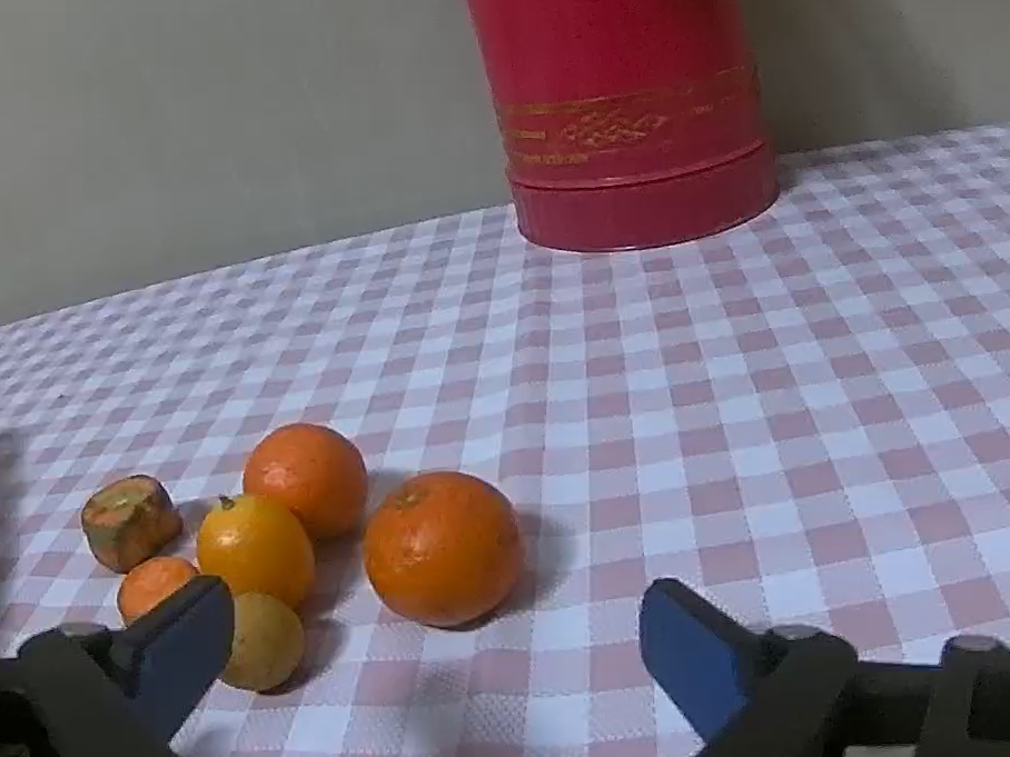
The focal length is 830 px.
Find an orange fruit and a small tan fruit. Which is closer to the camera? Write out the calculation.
Orange fruit: pixel (442, 545), depth ≈ 19.9 cm
Small tan fruit: pixel (126, 520), depth ≈ 26.2 cm
Comparison: 19.9 < 26.2
Closer to the camera: orange fruit
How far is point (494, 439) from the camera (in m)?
0.286
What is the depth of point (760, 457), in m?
0.237
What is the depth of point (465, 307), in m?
0.396
